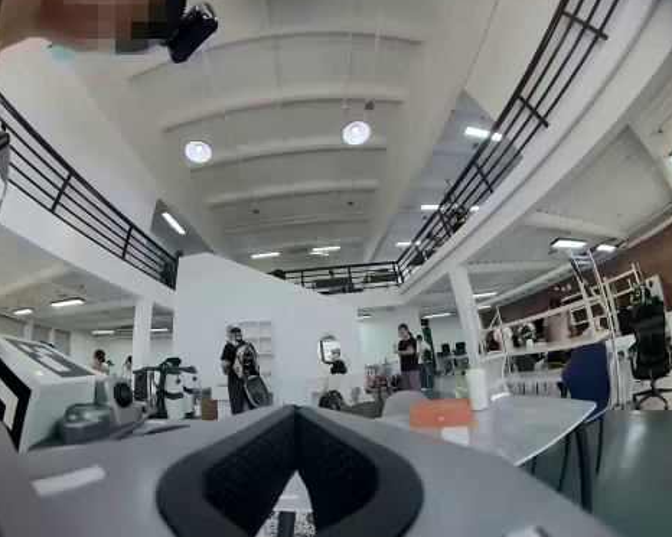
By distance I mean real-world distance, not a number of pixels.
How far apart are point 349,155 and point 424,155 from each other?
6.956 feet

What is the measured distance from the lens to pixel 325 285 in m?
6.262

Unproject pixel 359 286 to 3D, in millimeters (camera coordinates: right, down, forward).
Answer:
(703, 519, 6391)

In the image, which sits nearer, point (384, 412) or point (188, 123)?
point (384, 412)

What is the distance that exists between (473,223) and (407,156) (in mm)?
2788

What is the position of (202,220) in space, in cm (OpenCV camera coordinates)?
(-401.9, -160.2, 590.8)

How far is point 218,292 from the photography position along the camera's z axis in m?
4.075

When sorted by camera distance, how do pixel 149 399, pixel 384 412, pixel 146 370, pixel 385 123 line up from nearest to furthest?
pixel 384 412 < pixel 149 399 < pixel 146 370 < pixel 385 123

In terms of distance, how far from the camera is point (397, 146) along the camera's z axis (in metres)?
5.375

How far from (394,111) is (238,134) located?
12.582 feet

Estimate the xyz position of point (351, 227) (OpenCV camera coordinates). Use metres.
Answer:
(0.591, -1.577, 8.434)

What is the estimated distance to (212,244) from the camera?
650.5 centimetres

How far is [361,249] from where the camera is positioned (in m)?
9.761

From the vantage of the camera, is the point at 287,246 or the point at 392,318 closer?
the point at 392,318

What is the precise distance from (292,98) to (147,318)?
5305mm

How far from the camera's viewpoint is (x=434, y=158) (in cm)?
596.2

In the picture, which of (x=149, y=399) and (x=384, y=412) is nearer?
(x=384, y=412)

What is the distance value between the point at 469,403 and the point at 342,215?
7.510 meters

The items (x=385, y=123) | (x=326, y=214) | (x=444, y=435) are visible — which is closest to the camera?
(x=444, y=435)

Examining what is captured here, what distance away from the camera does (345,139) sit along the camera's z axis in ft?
13.076

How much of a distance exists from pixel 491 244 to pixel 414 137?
3026 millimetres

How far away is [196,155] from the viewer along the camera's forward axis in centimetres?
354.3

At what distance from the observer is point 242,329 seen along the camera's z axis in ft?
12.361
